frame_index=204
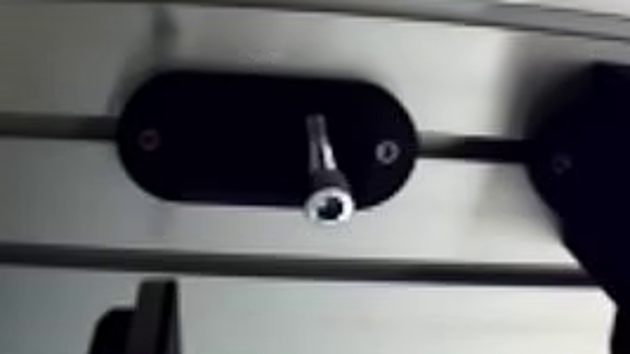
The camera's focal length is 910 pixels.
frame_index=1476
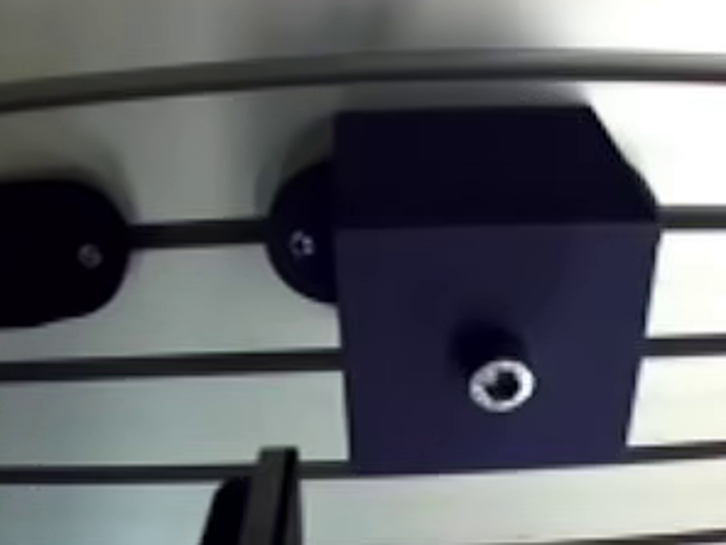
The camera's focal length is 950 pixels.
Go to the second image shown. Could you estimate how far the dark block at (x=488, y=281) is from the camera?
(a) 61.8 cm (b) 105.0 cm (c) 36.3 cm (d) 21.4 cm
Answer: d
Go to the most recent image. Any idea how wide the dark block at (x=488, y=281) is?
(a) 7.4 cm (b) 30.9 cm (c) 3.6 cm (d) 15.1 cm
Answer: a
